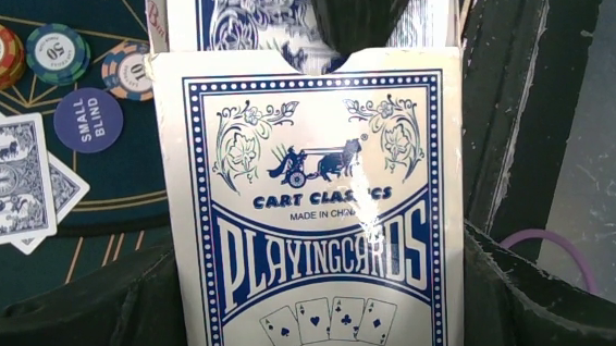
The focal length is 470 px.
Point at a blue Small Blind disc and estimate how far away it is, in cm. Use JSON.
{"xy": [88, 119], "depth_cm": 33.5}
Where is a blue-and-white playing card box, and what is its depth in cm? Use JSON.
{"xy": [312, 235], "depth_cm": 9.9}
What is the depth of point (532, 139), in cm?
39.1
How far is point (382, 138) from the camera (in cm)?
10.0
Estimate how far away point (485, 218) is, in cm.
38.2
